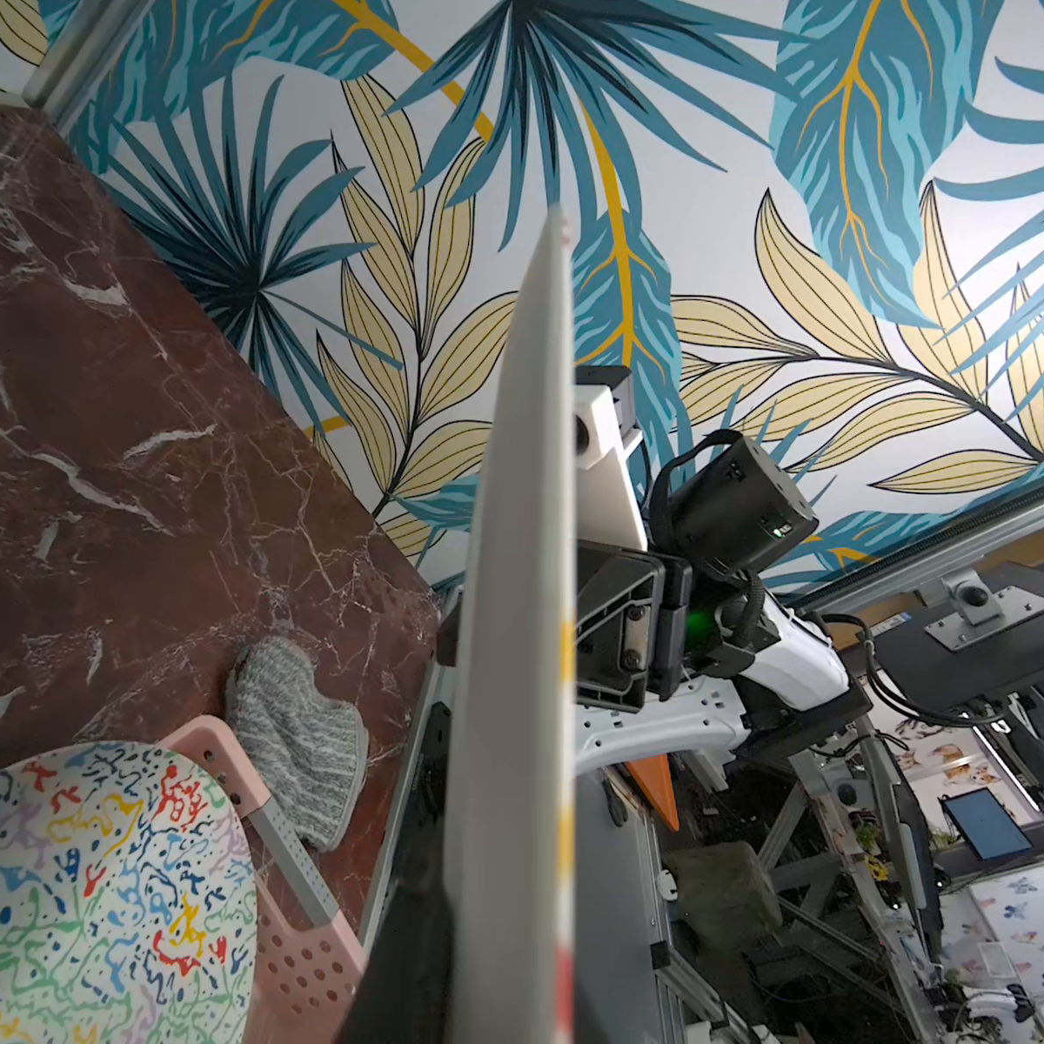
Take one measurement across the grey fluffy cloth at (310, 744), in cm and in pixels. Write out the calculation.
Real size ~ 14.8 cm
Opposite edges: (249, 648), (352, 810)
Size in the image = sqrt((352 - 249)**2 + (810 - 648)**2) = 192 px
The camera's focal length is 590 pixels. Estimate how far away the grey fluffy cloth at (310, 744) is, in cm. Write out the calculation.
Distance = focal length * real size / size in the image = 590 * 14.8 / 192 = 45.5 cm
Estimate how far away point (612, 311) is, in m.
0.677
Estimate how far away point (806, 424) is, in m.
0.703
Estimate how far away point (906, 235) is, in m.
0.602
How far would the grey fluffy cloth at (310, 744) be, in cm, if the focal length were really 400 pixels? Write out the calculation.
Distance = focal length * real size / size in the image = 400 * 14.8 / 192 = 30.8 cm
